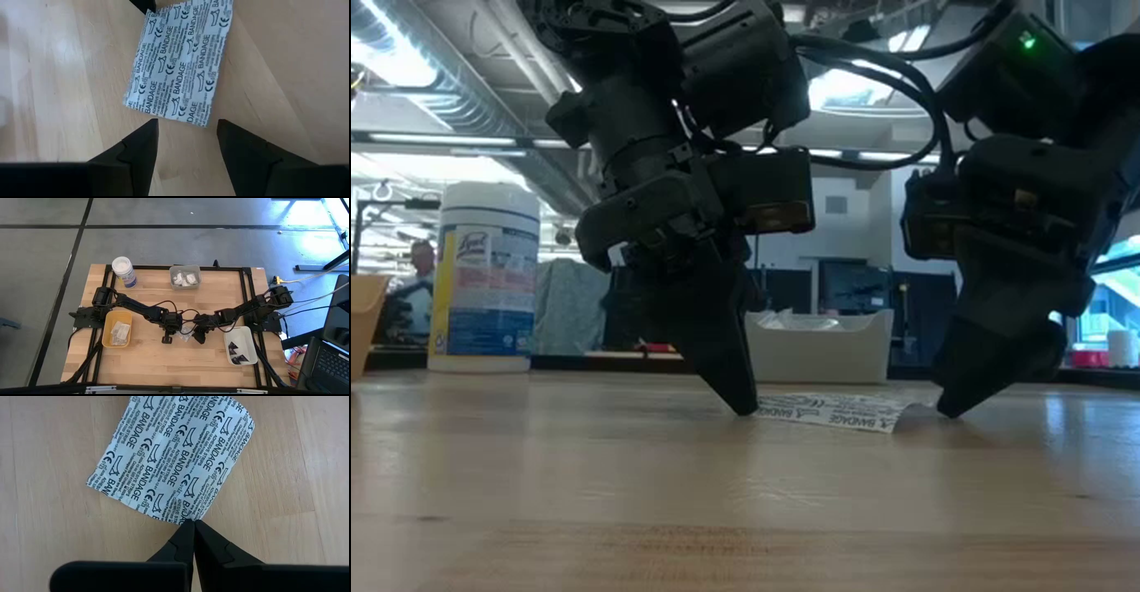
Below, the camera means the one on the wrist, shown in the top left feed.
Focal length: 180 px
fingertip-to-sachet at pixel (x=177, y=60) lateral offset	left by 0.8 cm
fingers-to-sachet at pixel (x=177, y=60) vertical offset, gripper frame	up by 3.6 cm
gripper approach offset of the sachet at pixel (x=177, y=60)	3.6 cm
